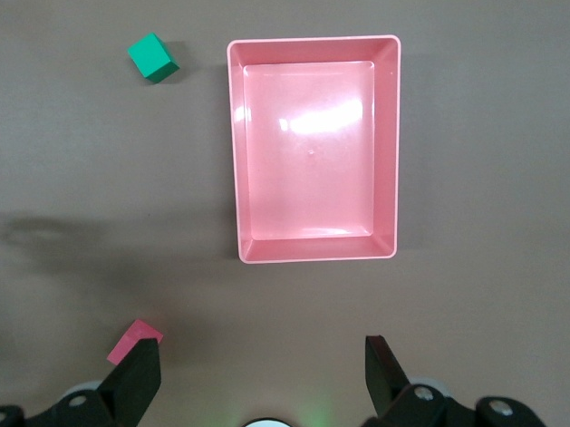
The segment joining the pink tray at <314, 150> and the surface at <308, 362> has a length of 40.1 cm.
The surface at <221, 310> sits 65.4 cm from the camera.
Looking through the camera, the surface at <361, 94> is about 58.2 cm away.
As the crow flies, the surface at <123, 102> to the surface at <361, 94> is 39.7 cm.
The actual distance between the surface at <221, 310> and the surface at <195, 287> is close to 6.5 cm.
